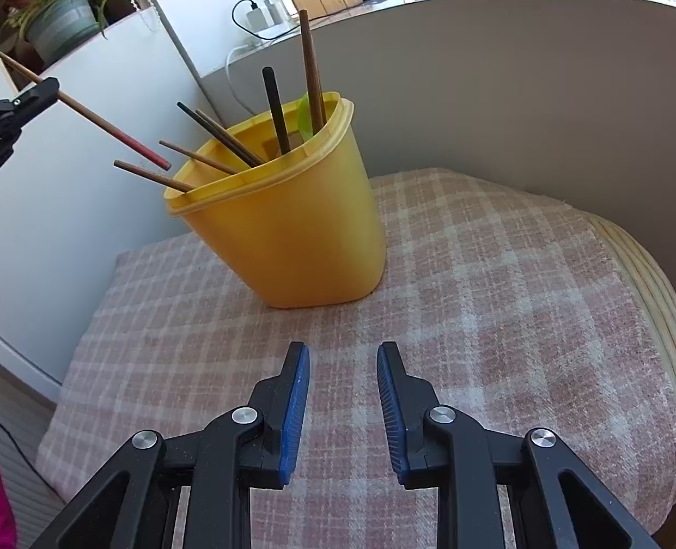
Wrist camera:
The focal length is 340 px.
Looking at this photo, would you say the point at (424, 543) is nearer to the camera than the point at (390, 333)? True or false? True.
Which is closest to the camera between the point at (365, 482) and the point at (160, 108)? The point at (365, 482).
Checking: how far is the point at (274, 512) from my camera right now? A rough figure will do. 0.18 metres.
